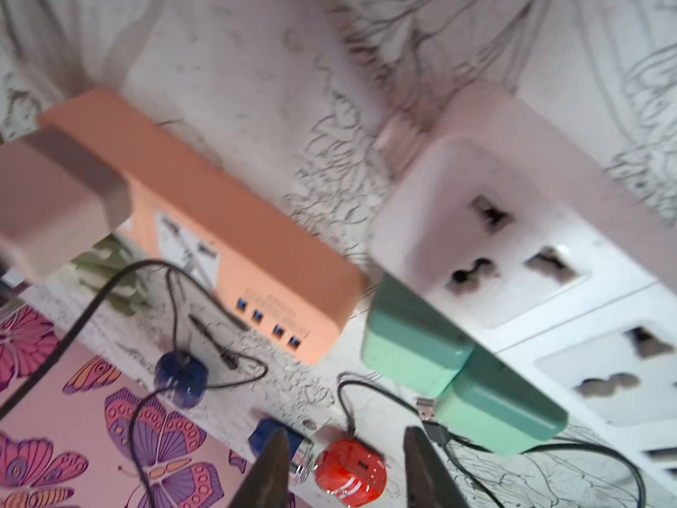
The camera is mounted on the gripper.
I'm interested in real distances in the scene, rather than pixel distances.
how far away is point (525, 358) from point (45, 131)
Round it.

It comes to 8 inches.

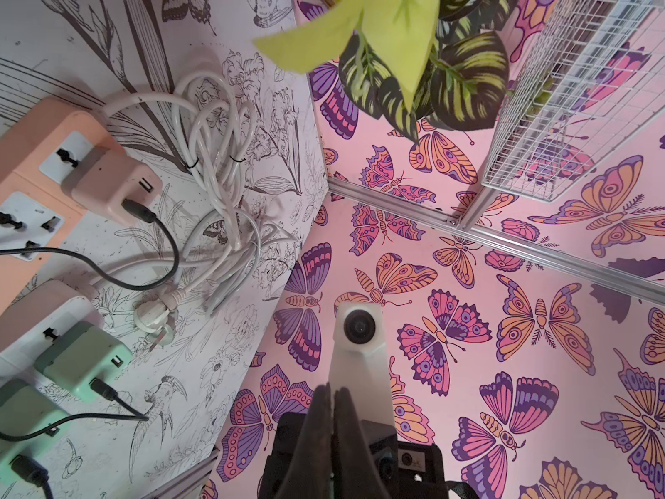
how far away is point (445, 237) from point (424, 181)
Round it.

It comes to 7 inches.

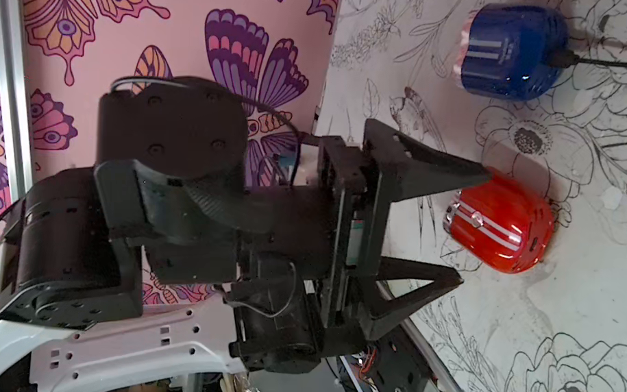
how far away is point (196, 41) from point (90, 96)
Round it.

It comes to 6 inches.

